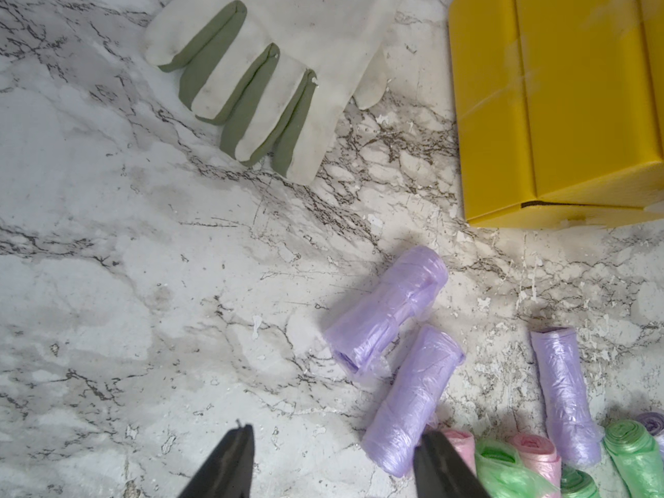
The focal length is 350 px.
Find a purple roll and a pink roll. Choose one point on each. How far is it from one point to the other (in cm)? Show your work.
Purple roll: pixel (406, 410), depth ≈ 24.1 cm
Pink roll: pixel (537, 450), depth ≈ 27.7 cm
Offset across the image ≈ 12.1 cm
Depth offset = 27.7 - 24.1 = 3.6 cm
Straight-line distance = √(offset across the image² + depth offset²) = √(12.1² + 3.6²) = 12.6 cm
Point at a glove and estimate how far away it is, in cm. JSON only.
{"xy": [269, 32], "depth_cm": 26.6}
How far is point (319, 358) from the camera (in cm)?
25.5
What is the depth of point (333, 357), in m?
0.258
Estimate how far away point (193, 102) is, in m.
0.237
